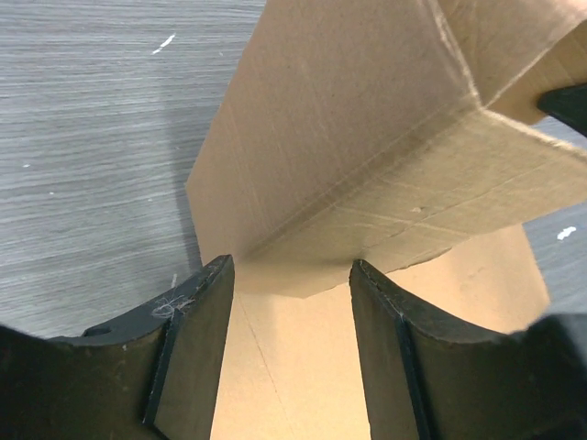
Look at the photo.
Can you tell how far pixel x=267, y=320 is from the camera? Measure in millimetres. ~257 millimetres
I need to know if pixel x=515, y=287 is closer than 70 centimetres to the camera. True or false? true
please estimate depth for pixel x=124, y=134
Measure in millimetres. ~245 millimetres
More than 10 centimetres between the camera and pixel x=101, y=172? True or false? true
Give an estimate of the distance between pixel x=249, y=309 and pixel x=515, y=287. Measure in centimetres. ~27.1 centimetres
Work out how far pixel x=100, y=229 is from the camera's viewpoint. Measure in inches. ~9.1 inches
